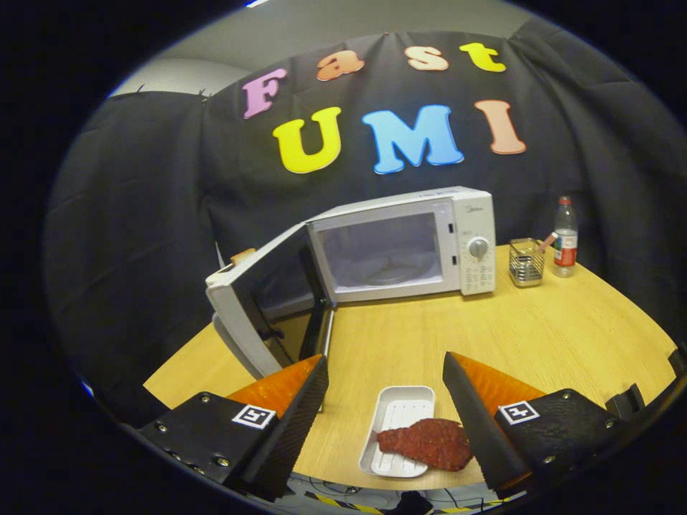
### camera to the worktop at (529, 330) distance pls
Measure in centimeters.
26.9 centimeters

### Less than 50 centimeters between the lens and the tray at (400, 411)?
yes

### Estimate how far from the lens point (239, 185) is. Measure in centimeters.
95.4 centimeters

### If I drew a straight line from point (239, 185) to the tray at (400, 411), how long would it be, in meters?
1.086 meters

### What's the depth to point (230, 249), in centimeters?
104.7 centimeters

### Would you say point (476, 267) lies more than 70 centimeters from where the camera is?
no

